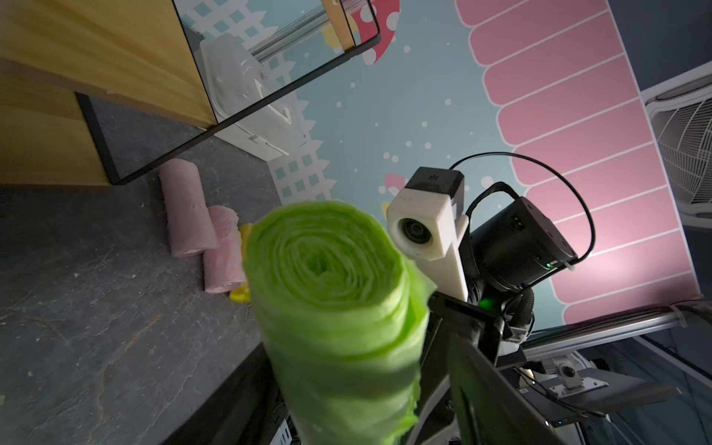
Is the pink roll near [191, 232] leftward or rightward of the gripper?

The pink roll near [191, 232] is positioned to the gripper's left.

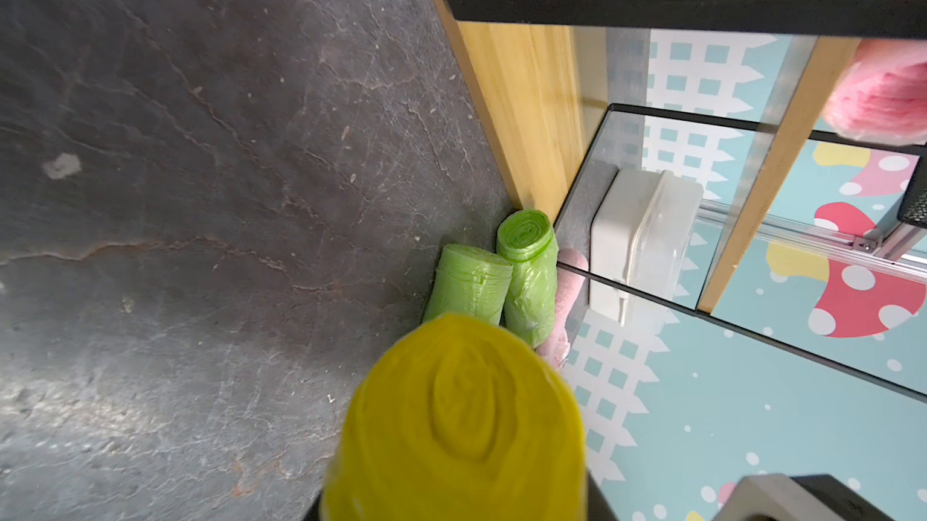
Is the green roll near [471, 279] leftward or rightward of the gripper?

The green roll near [471, 279] is positioned to the gripper's right.

